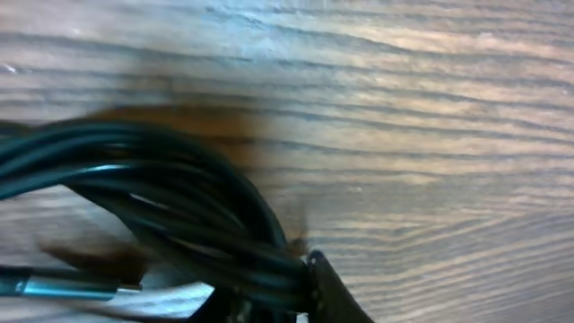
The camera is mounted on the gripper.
Please determine how far apart the silvery plug at pixel (73, 287) and point (293, 142) are. Report lengths in centimeters. No need to be exact.
Looks like 8 cm.

Depth reading at point (146, 272) (centimeters)? No need to be exact.
9 cm or so.

Tell me how far into the scene the silvery plug at pixel (73, 287) sits, measured from the camera. Report lengths in centimeters. No need to be exact.
Approximately 8 cm.

How much is the distance from point (146, 272) to point (240, 100) (centimeters)? No need to be exact.
The distance is about 6 cm.

Tell me the distance from the viewpoint to point (240, 100). Report lengths in centimeters. No need to be exact.
I'd say 9 cm.

Camera distance of point (293, 142) (centimeters)? No need to be exact.
It's roughly 10 cm from the lens.

How far does the camera sit from point (25, 187) (centimeters)? No need to be exact.
Close to 8 cm.

Straight-line distance, point (25, 187) to point (263, 102) (centimeters)? No need to be exact.
Roughly 7 cm in a straight line.

